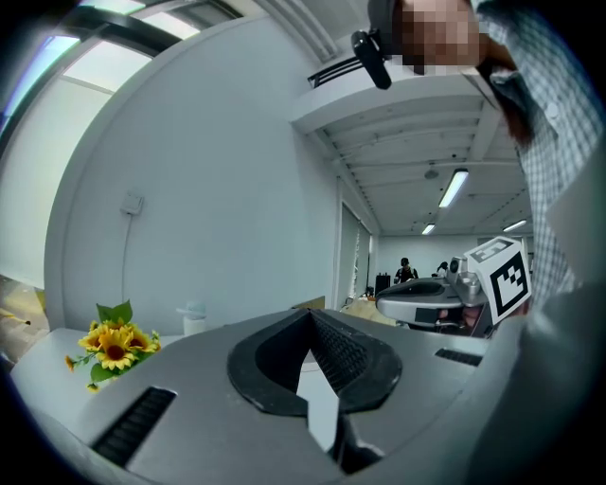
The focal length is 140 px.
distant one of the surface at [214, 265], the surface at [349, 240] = surface at [349, 240]
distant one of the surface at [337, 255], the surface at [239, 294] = surface at [337, 255]
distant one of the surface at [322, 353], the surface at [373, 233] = surface at [373, 233]
